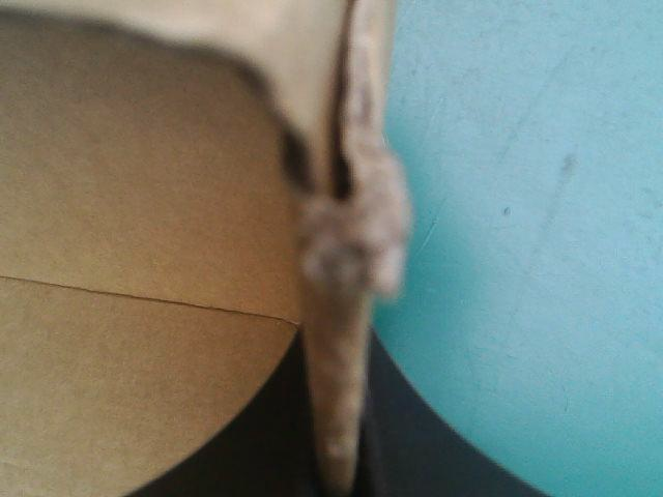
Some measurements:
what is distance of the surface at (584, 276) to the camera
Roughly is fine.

From the viewpoint of this photo, the surface at (584, 276) is 26 cm away.

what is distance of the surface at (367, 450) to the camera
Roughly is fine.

From the viewpoint of this photo, the surface at (367, 450) is 7 cm away.

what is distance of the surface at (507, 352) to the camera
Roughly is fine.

From the viewpoint of this photo, the surface at (507, 352) is 27 cm away.

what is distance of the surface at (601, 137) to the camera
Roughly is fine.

From the viewpoint of this photo, the surface at (601, 137) is 26 cm away.

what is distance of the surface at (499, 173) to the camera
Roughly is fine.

From the viewpoint of this photo, the surface at (499, 173) is 27 cm away.

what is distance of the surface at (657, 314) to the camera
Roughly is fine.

From the viewpoint of this photo, the surface at (657, 314) is 25 cm away.

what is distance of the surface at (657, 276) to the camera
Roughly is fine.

Relative to the camera, the surface at (657, 276) sits at a depth of 25 cm.

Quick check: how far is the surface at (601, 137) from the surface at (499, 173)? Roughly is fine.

In the real scene, the surface at (601, 137) and the surface at (499, 173) are separated by 5 cm, point to point.

